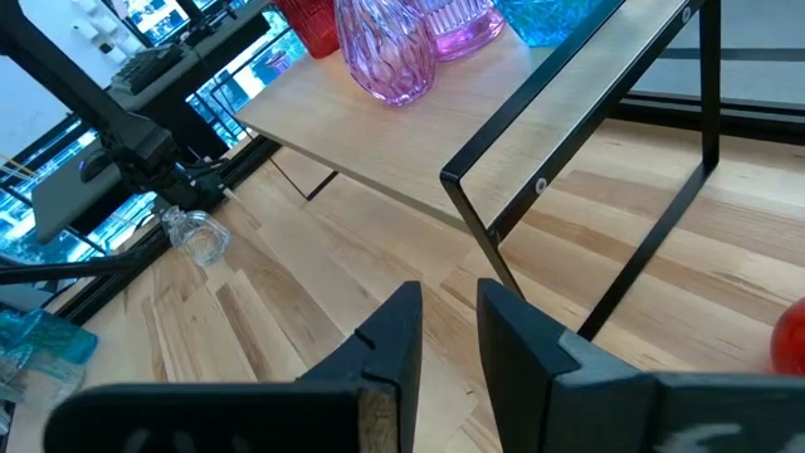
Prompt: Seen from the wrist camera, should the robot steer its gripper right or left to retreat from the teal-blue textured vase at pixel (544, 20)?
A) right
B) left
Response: B) left

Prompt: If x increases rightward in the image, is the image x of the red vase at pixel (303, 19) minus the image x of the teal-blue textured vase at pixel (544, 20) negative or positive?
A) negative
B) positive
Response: A) negative

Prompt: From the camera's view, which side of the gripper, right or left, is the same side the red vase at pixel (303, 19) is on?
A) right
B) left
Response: B) left

